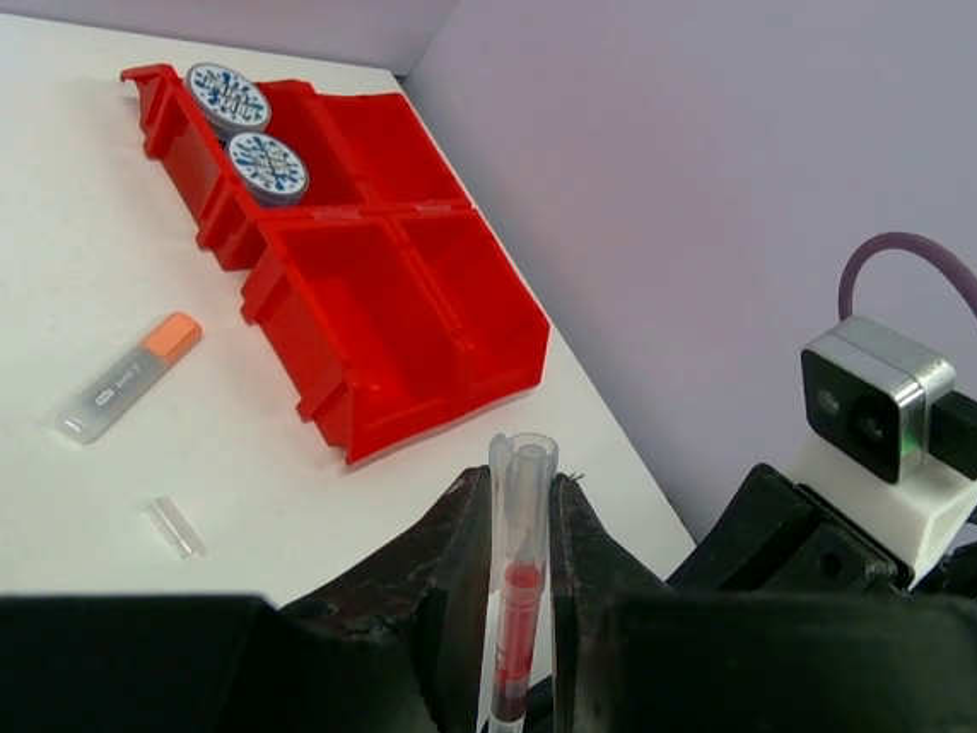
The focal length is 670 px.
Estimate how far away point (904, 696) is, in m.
0.031
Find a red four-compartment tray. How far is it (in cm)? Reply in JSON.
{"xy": [385, 294], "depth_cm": 57.7}
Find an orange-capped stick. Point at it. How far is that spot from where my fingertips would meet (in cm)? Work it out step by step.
Where the fingertips would meet: pixel (519, 491), depth: about 14.9 cm
Orange-capped stick: pixel (130, 376), depth: about 42.7 cm
Ahead = object depth - fingertip depth = 42.7 - 14.9 = 27.8 cm
Right of the fingertips: about -26.1 cm
Down from the fingertips: about -4.2 cm
Straight-line distance = sqrt(ahead^2 + right^2 + down^2) = sqrt(27.8^2 + (-26.1)^2 + (-4.2)^2) = 38.4 cm
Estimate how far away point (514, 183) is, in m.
0.813
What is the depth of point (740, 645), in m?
0.033
